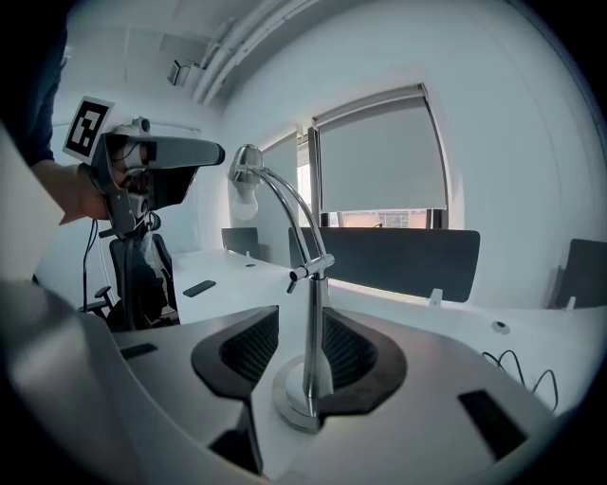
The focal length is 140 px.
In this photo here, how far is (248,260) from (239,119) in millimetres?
1493

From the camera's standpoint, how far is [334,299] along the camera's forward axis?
50.7 centimetres

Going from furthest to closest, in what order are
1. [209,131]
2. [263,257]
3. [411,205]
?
[209,131] → [263,257] → [411,205]

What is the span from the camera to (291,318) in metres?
0.402

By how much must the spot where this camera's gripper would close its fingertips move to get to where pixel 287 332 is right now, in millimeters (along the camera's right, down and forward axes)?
(-32, 194, 233)

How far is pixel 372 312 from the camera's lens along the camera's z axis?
1.340ft

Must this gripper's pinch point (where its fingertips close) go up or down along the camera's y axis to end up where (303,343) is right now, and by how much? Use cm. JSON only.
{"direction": "down", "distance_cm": 19.8}

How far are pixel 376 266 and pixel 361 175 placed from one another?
20.84 inches

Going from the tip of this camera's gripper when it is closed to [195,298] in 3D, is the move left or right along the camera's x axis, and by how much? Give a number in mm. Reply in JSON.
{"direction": "left", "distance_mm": 430}

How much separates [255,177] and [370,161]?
0.748 metres

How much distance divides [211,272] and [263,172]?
86.5 cm

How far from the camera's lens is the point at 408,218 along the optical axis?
34.40 inches

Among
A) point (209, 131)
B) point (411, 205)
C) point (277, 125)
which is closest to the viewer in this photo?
point (411, 205)

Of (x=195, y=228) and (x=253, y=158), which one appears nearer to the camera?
(x=253, y=158)

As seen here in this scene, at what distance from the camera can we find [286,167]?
3.329 feet

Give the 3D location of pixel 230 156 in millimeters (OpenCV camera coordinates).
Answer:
(-791, -918, 1357)

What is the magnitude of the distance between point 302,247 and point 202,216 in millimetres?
1949

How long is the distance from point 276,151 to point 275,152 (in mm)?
18

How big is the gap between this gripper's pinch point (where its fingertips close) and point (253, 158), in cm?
21.0

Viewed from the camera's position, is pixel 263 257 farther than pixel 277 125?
Yes

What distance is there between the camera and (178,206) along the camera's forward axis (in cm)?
138.4

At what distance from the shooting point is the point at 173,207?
4.395 feet

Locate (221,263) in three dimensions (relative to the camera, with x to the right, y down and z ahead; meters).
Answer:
(-0.614, 0.183, 0.994)

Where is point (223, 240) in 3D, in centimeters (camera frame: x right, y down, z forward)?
(-91.5, 0.5, 153.2)

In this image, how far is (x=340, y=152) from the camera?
79.7 centimetres

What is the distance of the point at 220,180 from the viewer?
1684 millimetres

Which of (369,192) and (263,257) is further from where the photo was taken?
(263,257)
